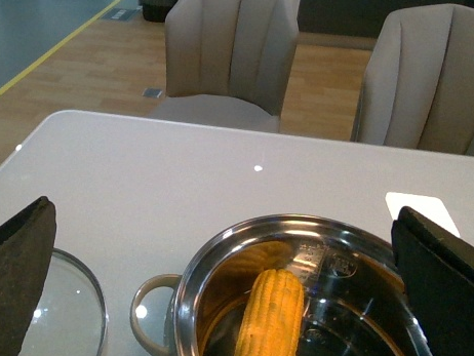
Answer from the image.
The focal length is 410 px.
| the corn @ (266,346) fingertip range (cm) | 29 |
| left/right shift for the pot @ (360,323) (cm; positive means right) | 16 |
| gripper-frame vertical shift to the pot @ (360,323) (cm; use signs: + is down) | 28 |
| depth reading for the pot @ (360,323) (cm) | 38 |
